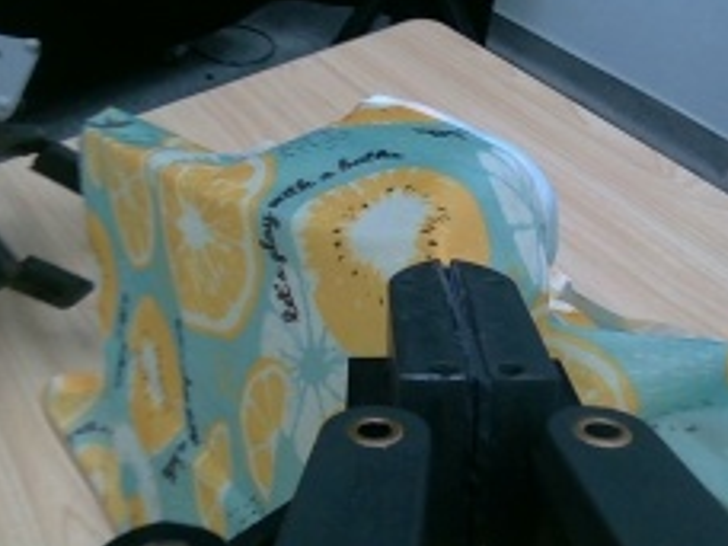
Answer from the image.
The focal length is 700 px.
From the camera's viewpoint, the farther of the surface at (608, 75) and the surface at (62, 483) is the surface at (608, 75).
The distance from the camera to the surface at (1, 1) minus the distance to the surface at (100, 490) comes out to 39.8 inches.
The z-distance from the camera to the surface at (528, 416) is 3.1 inches.
